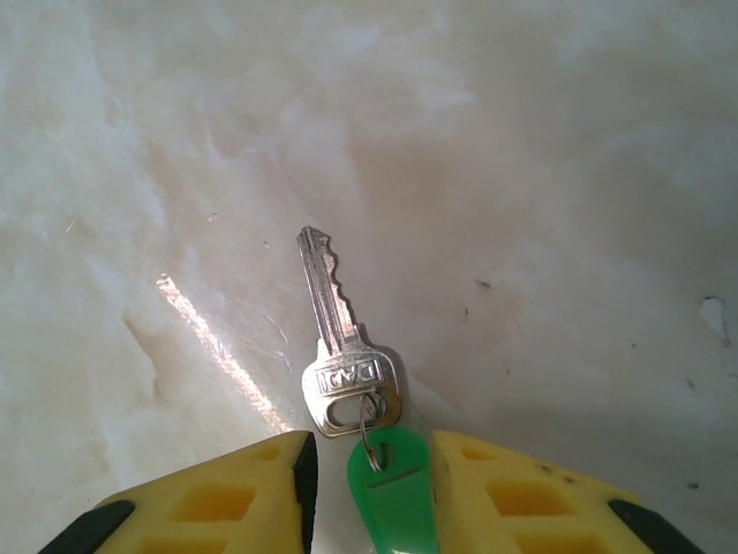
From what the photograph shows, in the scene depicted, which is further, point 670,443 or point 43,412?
point 43,412

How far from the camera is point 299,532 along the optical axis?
3.16 inches

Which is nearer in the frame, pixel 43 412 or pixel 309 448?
pixel 309 448

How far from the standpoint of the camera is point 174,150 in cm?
12.3

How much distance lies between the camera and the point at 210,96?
123mm

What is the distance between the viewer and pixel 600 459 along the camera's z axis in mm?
102

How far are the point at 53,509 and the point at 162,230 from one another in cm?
8.2

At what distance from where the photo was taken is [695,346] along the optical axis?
10.0 cm

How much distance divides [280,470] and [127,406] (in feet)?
0.227

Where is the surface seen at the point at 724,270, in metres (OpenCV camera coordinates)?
(0.079, -0.003, 0.100)

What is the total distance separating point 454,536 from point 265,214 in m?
0.085

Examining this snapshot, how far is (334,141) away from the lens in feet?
0.381

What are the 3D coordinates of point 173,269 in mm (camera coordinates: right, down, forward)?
(-52, -3, 121)

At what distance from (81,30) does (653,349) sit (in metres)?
0.175

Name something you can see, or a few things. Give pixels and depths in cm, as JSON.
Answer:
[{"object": "glossy marbled worktop", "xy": [554, 173], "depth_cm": 10.7}]

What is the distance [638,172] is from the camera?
0.104 metres

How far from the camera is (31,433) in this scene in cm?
12.5
